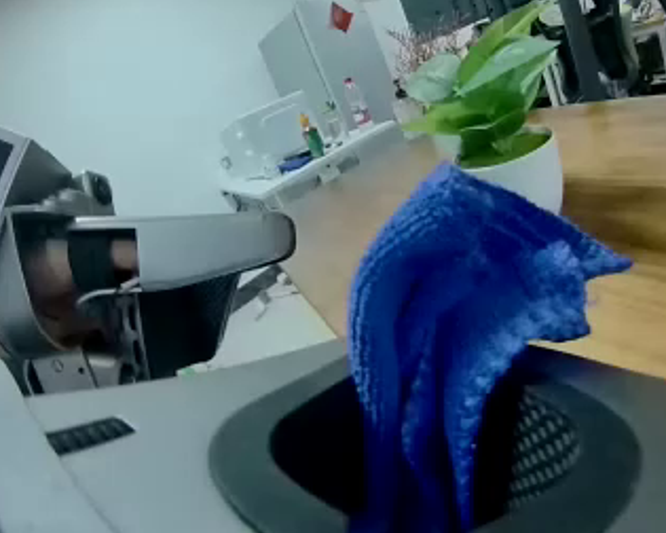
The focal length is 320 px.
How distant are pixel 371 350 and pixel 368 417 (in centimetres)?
2.0

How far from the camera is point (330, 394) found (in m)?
0.082

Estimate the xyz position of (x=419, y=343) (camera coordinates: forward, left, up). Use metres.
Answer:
(0.085, -0.022, -0.021)

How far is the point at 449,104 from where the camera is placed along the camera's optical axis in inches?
8.97

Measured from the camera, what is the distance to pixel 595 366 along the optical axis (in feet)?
0.219

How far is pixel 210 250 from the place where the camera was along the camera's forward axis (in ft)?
0.509

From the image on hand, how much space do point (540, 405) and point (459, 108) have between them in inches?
9.36

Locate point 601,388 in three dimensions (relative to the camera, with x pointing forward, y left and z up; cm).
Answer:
(5.8, -5.9, -3.3)

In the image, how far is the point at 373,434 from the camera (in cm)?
8.7

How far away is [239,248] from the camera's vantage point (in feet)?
0.531

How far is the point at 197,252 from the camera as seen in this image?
15.2 centimetres

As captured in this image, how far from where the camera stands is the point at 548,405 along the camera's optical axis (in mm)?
62

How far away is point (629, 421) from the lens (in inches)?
1.82

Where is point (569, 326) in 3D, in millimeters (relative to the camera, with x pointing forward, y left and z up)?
(65, -55, -18)
